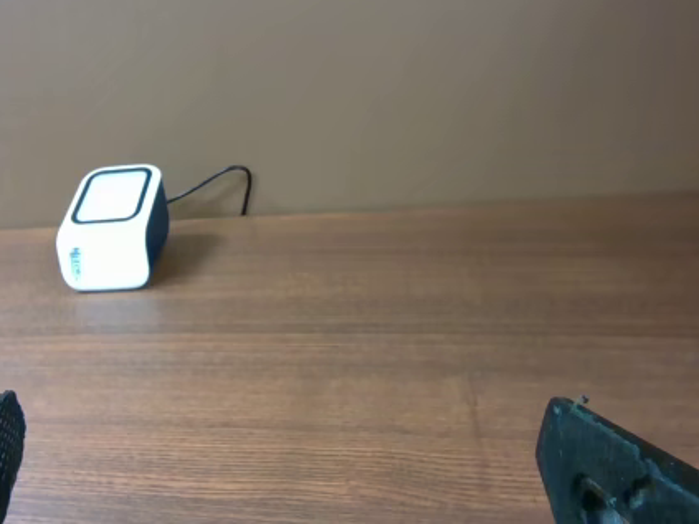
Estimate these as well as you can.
### How far am I from the white box-shaped scanner, measured at the fingertips?
43.9 centimeters

